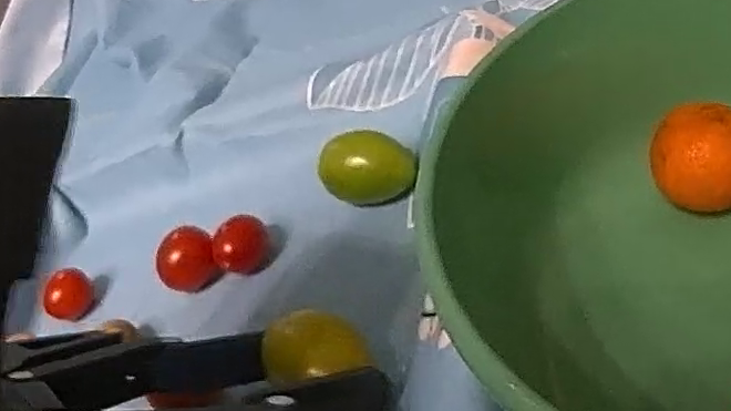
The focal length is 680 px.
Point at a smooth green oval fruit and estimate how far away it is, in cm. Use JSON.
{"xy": [364, 166], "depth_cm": 29.7}
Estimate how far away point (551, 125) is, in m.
0.22
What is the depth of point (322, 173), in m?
0.31
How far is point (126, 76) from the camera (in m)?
0.56
